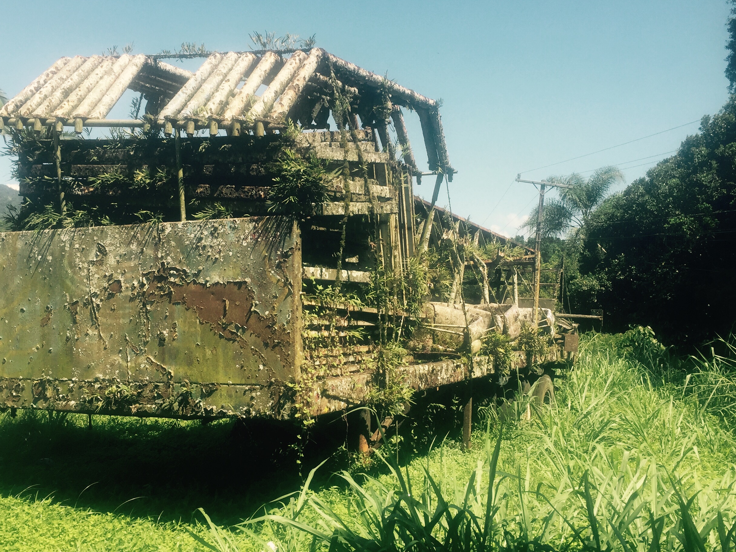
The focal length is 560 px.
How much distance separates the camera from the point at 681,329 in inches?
789

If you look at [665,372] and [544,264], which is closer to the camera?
[665,372]

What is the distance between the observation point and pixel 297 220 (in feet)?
10.7

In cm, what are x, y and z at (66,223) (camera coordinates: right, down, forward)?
(-218, -38, 401)

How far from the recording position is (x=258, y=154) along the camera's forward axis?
3.93 metres

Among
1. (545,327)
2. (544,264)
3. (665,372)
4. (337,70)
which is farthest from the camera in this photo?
(544,264)

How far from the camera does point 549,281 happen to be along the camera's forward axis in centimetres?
2459

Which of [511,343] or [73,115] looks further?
[511,343]

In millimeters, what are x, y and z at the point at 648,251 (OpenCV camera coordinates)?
(10794, -969, 22064)

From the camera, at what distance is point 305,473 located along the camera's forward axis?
440 cm

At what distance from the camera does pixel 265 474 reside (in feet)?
14.7

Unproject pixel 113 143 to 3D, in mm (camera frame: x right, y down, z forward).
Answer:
(-1906, -991, 4157)

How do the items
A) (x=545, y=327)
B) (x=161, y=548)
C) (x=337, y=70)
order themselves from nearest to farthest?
(x=161, y=548) < (x=337, y=70) < (x=545, y=327)

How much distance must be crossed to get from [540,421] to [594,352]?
6.20 m

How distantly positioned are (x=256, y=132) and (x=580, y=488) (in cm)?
287

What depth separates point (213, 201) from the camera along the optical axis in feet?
13.3

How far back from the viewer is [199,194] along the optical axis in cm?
407

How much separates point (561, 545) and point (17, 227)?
13.7 ft

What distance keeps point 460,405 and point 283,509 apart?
238cm

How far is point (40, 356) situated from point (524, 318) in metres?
4.55

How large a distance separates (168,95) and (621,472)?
220 inches

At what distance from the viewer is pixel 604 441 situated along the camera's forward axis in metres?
5.43

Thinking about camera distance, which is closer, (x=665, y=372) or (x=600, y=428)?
(x=600, y=428)
